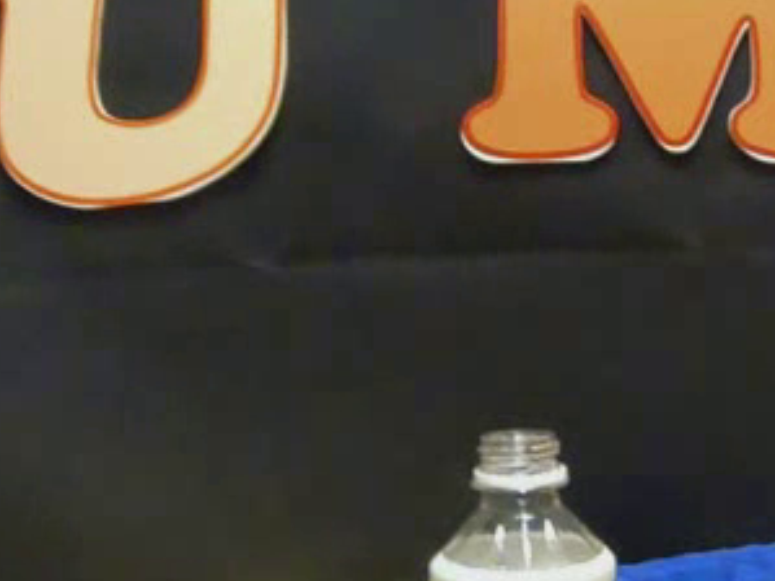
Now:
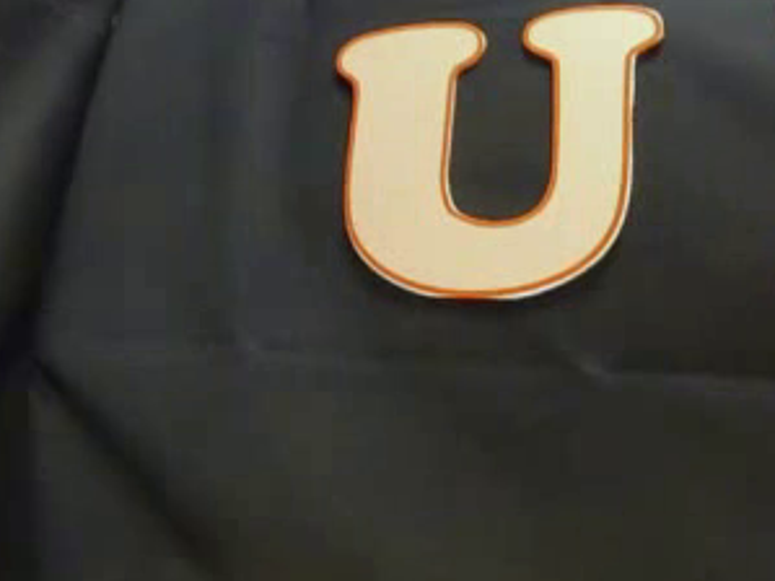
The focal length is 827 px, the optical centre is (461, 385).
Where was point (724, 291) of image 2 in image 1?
[397, 168]
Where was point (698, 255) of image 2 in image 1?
[367, 133]
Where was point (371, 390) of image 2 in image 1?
[37, 319]
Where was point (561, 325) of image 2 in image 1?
[226, 222]
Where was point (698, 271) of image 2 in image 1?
[367, 149]
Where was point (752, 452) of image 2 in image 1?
[442, 338]
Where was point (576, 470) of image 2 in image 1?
[257, 378]
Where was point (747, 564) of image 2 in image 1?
[456, 457]
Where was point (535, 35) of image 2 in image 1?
out of view
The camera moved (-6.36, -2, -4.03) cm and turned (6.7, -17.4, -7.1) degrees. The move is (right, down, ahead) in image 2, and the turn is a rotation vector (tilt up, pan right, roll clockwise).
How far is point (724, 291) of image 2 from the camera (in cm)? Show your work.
In image 1: (397, 168)
Lens distortion: too large to triangulate
Depth by eye ~ 64.9 cm
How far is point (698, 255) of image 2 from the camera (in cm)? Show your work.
In image 1: (367, 133)
Lens distortion: too large to triangulate
Depth by eye ~ 65.5 cm
